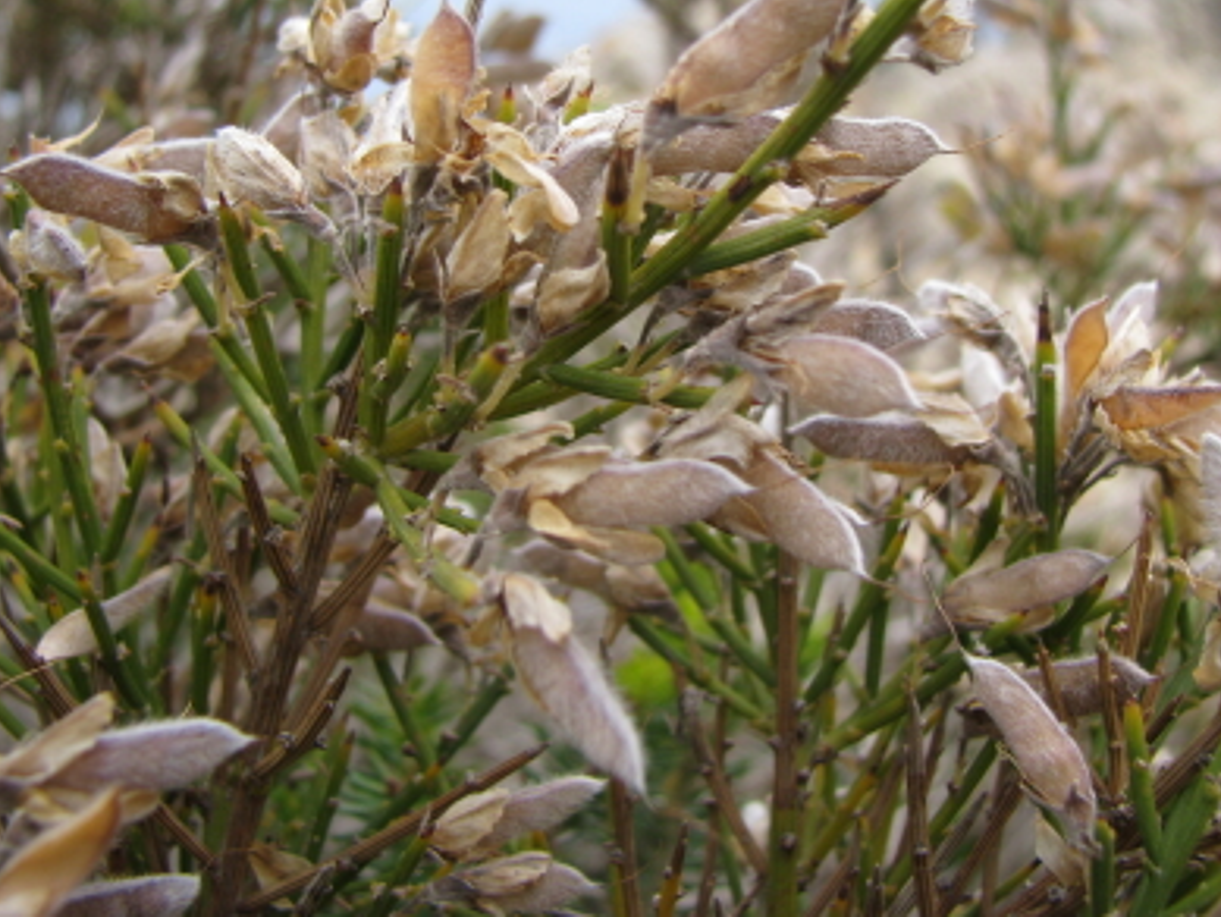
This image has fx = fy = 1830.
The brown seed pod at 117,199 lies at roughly 14.1 cm from the camera.
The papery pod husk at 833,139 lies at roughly 13.8 cm from the camera.
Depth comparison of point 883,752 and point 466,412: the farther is point 883,752.
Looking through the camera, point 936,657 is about 16.2 cm away.
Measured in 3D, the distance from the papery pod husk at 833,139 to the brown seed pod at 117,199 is 5.5 cm.
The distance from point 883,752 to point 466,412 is 6.0 cm.
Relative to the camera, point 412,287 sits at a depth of 13.9 cm.
